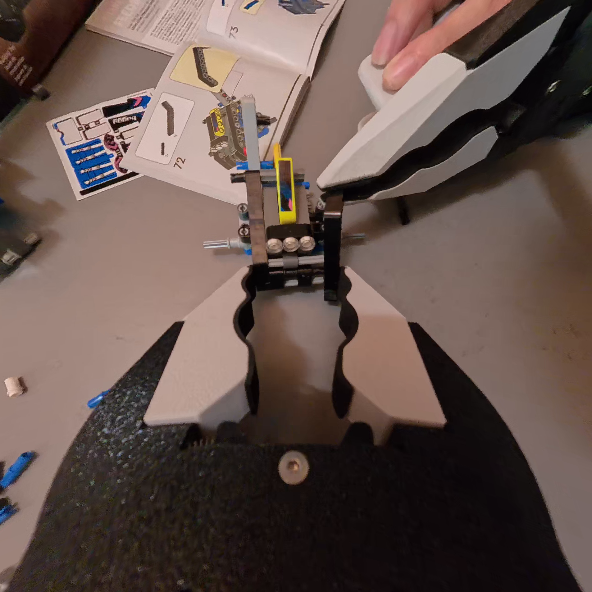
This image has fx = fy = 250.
A string stretched from point (253, 270) to point (30, 101) would measure 24.0 centimetres.
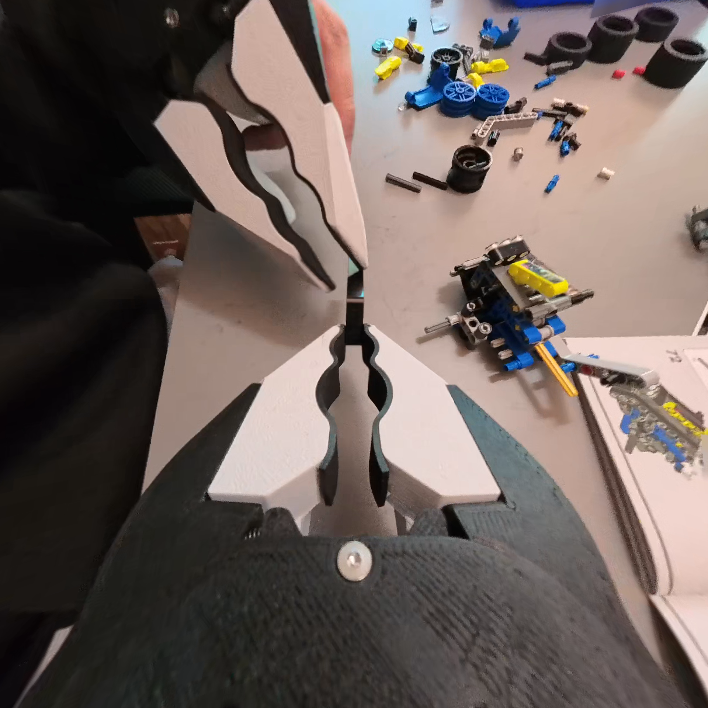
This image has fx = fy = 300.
A string stretched from point (175, 99) to point (15, 440) would measure 18.6 centimetres.
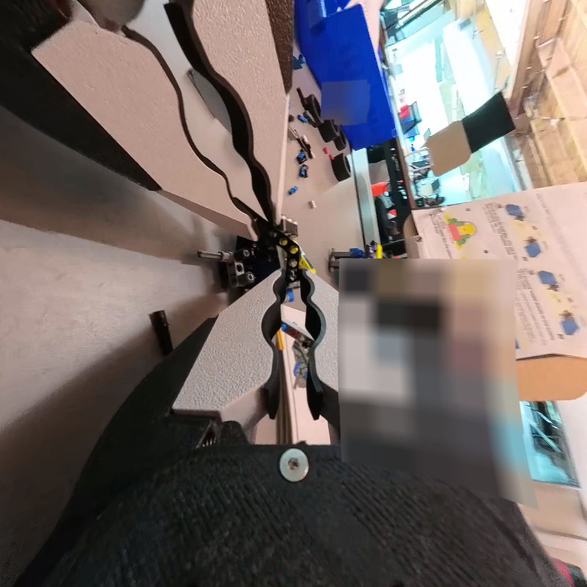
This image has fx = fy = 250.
A string stretched from point (13, 440) to point (435, 234) would measure 52.5 centimetres.
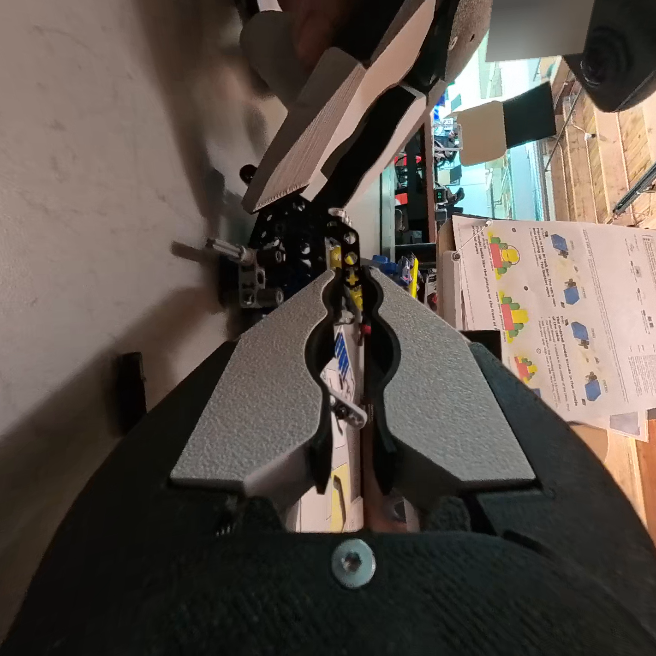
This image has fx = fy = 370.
A string stretched from point (172, 300) to point (435, 175) would measure 254.8 centimetres.
